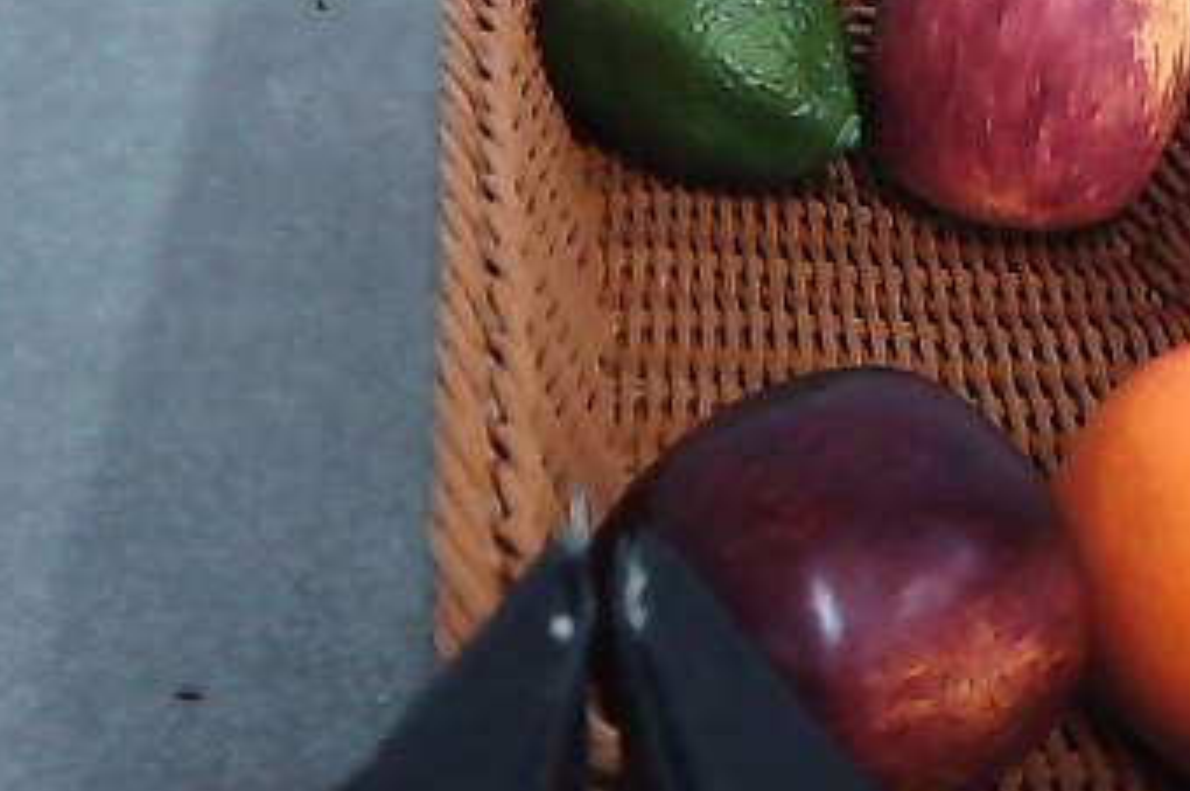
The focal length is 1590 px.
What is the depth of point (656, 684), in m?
0.10
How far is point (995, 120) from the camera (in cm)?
34.1
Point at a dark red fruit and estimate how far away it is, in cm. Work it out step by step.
Position in the image: (855, 568)
Edges: (744, 399), (1044, 727)
Size in pixels = √((1044 - 744)² + (727 - 399)²) = 445 px
Physical size ≈ 5.7 cm
Distance from the camera = focal length × physical size / size in pixels = 1590 × 5.7 / 445 = 20.4 cm
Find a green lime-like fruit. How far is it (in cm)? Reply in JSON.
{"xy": [694, 40], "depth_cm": 34.8}
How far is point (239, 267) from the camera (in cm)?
34.7
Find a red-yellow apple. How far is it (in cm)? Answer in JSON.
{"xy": [1030, 71], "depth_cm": 33.5}
